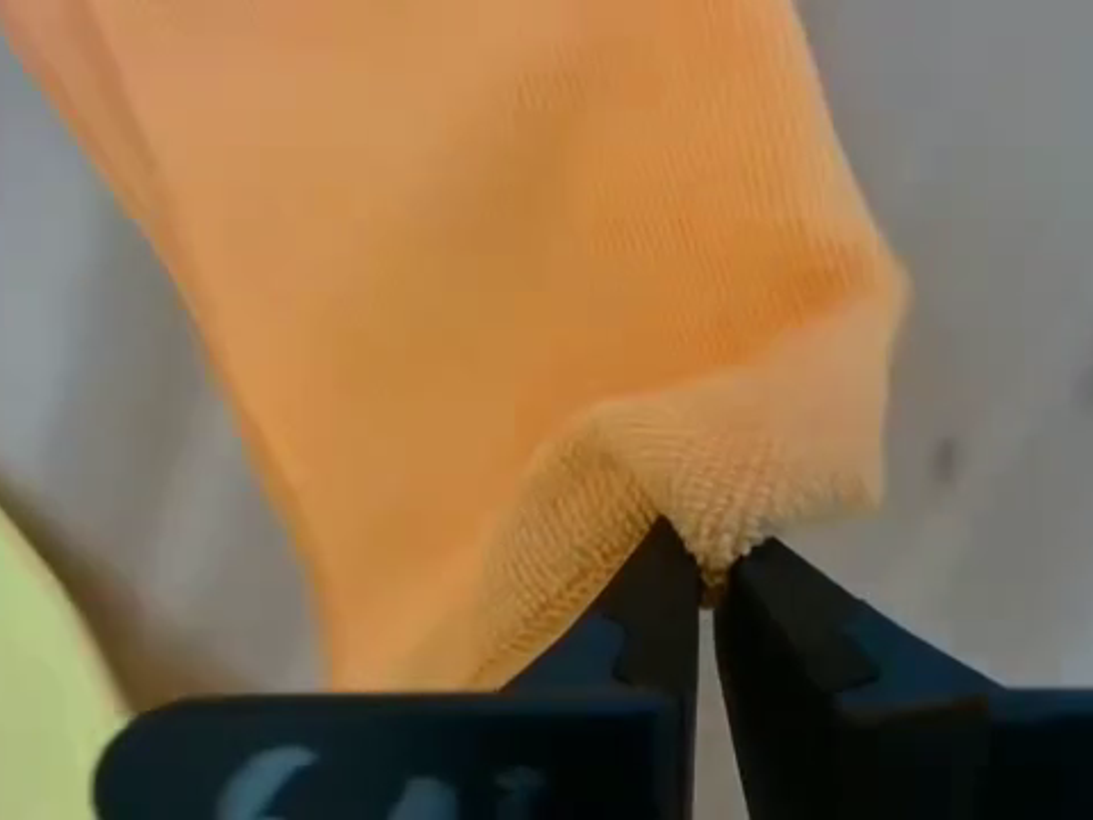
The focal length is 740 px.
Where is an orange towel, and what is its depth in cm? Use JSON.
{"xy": [499, 208], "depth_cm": 16.2}
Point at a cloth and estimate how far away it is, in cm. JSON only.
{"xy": [10, 709], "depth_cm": 19.4}
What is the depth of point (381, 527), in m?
0.179
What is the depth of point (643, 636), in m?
0.067
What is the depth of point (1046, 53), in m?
0.148
